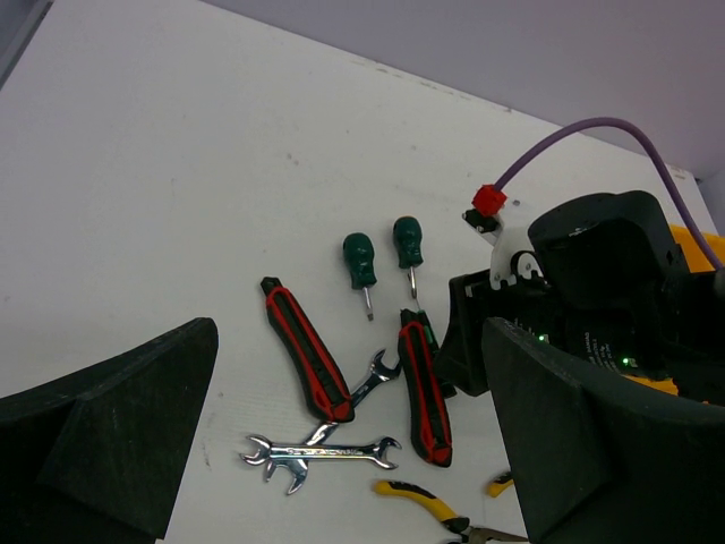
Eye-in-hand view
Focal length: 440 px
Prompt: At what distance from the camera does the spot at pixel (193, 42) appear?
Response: roughly 555 mm

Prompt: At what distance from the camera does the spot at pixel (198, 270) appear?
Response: roughly 427 mm

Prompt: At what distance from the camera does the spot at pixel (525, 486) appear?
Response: roughly 112 mm

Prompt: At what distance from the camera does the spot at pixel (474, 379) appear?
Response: roughly 365 mm

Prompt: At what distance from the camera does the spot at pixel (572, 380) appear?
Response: roughly 89 mm

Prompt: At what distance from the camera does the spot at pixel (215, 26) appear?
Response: roughly 581 mm

